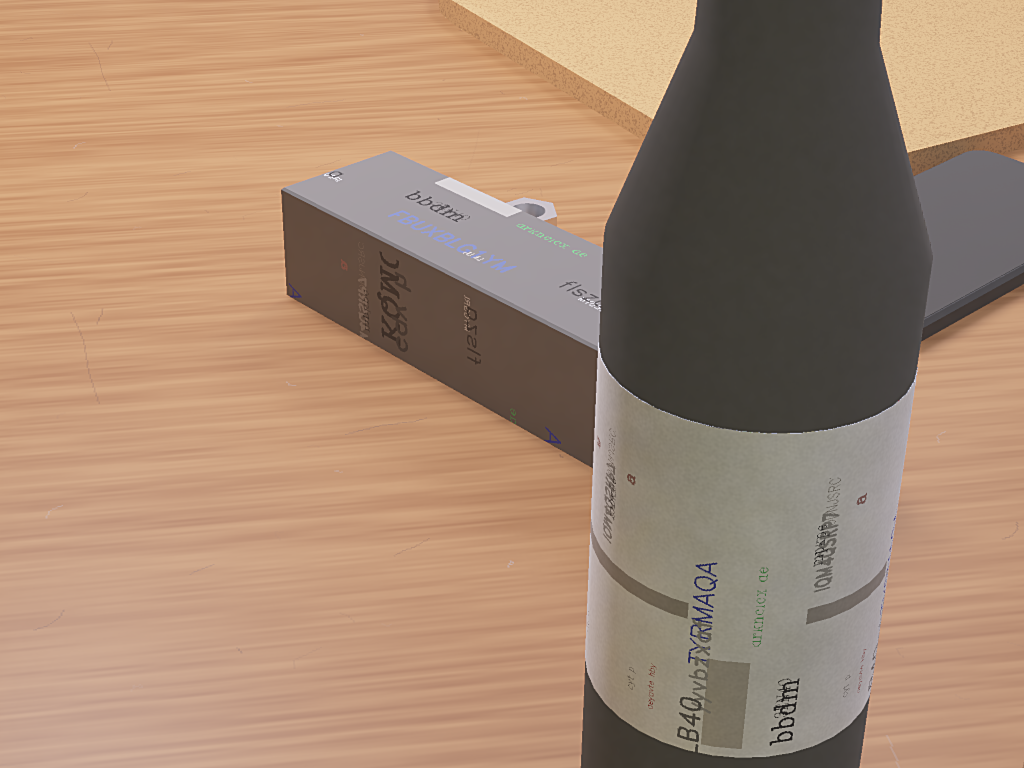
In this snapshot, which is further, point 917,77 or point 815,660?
point 917,77

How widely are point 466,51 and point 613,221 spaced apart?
0.494m

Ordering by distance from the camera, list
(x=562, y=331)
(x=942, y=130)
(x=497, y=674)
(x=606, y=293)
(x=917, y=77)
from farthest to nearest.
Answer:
(x=917, y=77), (x=942, y=130), (x=562, y=331), (x=497, y=674), (x=606, y=293)

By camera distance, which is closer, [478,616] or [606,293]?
[606,293]

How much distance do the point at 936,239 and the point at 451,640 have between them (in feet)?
0.879

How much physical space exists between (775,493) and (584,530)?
17.1cm

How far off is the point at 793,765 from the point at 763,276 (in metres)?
0.109

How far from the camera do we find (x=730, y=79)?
0.309 m

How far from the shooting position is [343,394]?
1.832ft

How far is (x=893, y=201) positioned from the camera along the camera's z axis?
12.50 inches

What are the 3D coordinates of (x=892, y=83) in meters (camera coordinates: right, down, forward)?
(0.161, -0.127, 0.779)

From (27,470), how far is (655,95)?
13.54 inches

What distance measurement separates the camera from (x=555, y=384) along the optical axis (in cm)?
52.3

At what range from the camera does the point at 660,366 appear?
327 mm

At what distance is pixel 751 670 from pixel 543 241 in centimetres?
23.4

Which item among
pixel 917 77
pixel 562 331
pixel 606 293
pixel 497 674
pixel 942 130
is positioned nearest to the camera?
pixel 606 293

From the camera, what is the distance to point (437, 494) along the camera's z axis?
51.2 cm

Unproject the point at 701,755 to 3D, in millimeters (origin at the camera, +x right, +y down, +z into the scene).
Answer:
(37, 73, 364)

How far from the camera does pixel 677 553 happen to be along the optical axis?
343 millimetres

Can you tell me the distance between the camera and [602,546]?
14.22 inches

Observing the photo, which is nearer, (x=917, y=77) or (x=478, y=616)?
(x=478, y=616)

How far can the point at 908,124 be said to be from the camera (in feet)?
2.429

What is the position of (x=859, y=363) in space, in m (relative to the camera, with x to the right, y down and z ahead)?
(0.061, -0.004, 0.321)
